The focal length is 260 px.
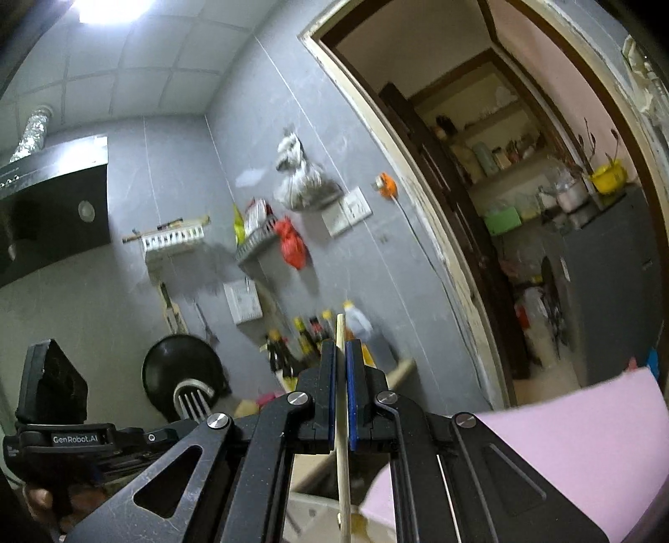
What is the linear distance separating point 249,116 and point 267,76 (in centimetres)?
20.5

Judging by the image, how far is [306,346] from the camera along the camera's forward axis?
36.43 inches

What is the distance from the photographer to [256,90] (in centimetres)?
85.4

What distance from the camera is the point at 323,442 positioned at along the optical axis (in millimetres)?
65

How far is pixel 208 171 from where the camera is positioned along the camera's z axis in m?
1.094

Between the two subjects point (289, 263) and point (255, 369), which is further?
point (255, 369)

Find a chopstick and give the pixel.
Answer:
(344,472)

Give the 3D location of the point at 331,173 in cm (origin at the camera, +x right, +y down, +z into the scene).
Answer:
(-1.4, -34.2, 76.3)

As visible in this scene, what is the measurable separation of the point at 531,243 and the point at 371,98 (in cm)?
148.3

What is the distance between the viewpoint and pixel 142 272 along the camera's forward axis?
30.03 inches

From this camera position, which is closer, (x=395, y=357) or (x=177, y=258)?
(x=395, y=357)

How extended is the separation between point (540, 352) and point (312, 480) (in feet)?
5.020

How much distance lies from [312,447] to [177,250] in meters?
1.010

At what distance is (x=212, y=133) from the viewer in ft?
3.765

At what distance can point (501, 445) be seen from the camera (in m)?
0.050

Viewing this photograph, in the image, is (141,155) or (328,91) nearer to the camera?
(328,91)

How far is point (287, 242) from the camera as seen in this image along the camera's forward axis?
2.888ft

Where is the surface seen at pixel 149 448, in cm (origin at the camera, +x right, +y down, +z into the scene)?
(-12.3, 11.0, 10.9)
